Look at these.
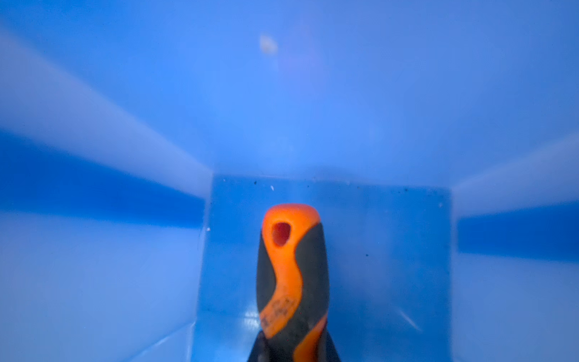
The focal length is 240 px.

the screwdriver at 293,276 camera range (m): 0.073
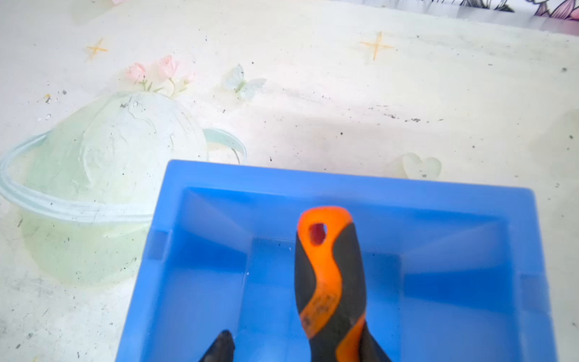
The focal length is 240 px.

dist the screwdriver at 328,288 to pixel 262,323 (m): 0.136
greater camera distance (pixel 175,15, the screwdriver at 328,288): pixel 175,15
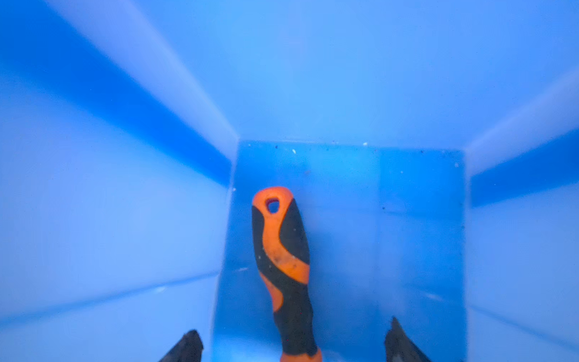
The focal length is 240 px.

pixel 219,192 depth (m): 0.125
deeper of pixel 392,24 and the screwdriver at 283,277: screwdriver at 283,277
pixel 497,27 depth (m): 0.063
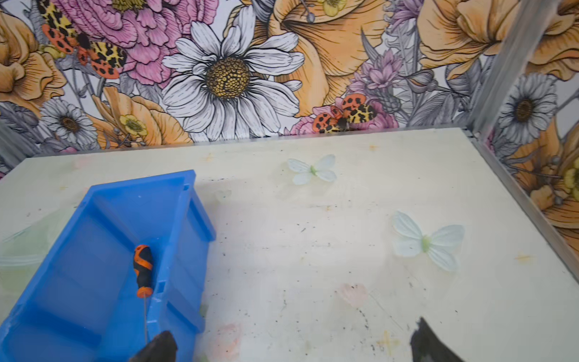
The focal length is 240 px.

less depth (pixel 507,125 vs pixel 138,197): pixel 138,197
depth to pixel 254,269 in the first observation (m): 0.123
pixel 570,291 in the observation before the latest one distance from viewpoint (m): 0.067
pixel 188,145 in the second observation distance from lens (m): 0.249
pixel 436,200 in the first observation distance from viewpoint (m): 0.118
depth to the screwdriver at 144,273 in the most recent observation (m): 0.345
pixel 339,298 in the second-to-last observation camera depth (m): 0.121
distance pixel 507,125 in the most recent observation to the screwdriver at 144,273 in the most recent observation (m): 0.723
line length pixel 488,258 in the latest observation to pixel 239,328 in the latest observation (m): 0.355
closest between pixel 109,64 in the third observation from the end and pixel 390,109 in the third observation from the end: pixel 390,109 in the third observation from the end
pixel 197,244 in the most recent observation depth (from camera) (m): 0.340
